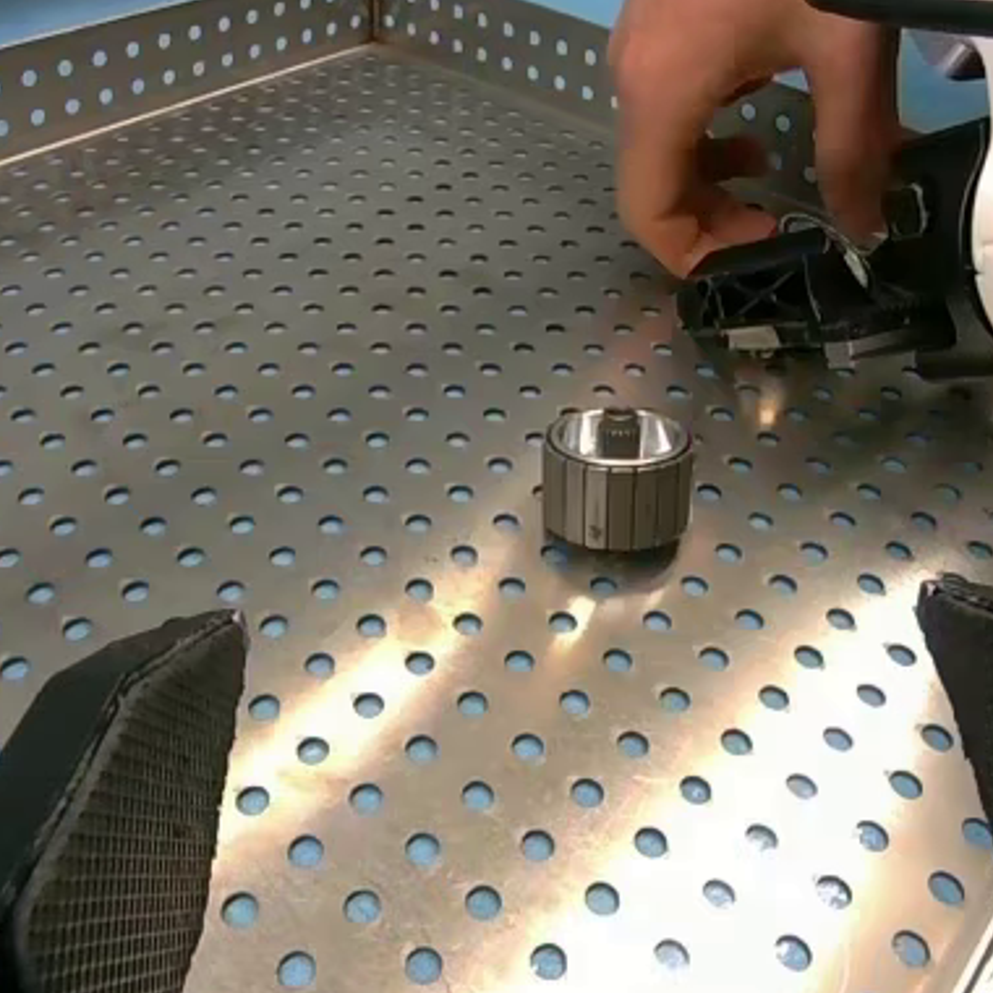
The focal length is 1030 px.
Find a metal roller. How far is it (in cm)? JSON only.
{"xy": [615, 463], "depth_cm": 22.5}
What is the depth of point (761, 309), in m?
0.276
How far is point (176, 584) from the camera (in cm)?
23.0
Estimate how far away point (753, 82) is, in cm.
27.7
